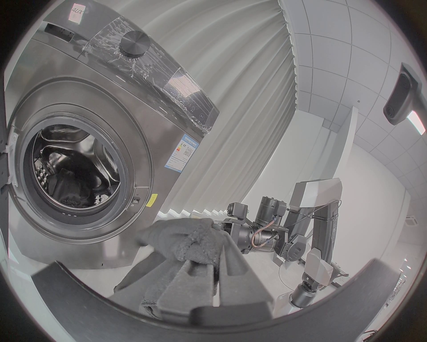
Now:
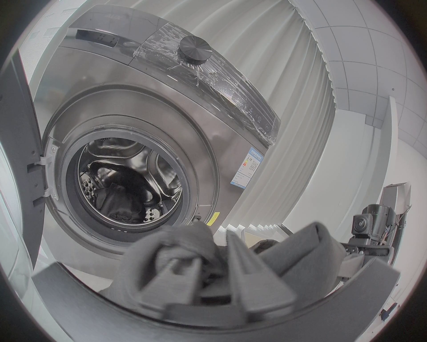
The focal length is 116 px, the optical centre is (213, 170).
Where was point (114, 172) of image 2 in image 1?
[64, 156]
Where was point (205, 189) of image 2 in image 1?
[140, 171]
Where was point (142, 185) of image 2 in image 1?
[91, 171]
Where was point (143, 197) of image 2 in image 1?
[93, 183]
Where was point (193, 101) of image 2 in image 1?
[127, 91]
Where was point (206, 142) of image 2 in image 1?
[139, 129]
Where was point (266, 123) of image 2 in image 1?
[201, 113]
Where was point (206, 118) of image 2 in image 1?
[138, 106]
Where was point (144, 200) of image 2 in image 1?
[94, 186]
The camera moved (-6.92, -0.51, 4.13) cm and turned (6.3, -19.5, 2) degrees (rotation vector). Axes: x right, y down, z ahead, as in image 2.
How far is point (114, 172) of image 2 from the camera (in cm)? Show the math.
In image 1: (64, 156)
Lens distortion: too large to triangulate
Estimated depth ~ 41.6 cm
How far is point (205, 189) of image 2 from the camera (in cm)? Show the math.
In image 1: (140, 171)
Lens distortion: too large to triangulate
Estimated depth ~ 28.0 cm
